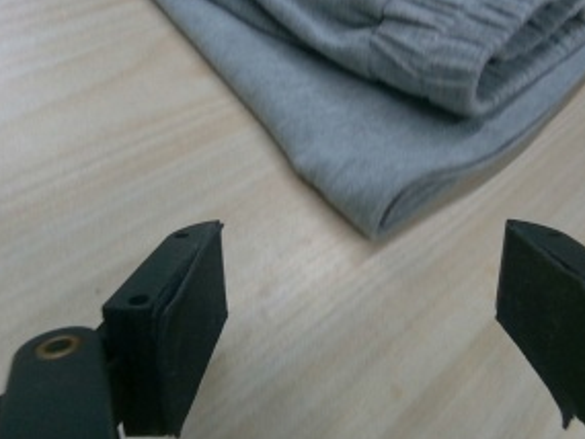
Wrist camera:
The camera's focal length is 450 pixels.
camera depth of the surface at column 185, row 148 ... 6.0 in
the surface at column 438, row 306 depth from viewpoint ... 5.3 in
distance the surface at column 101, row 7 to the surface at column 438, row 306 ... 6.7 in
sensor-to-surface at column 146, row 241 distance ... 5.2 in
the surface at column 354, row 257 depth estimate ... 5.5 in
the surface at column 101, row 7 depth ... 7.2 in
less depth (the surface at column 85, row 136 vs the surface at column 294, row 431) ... the surface at column 294, row 431
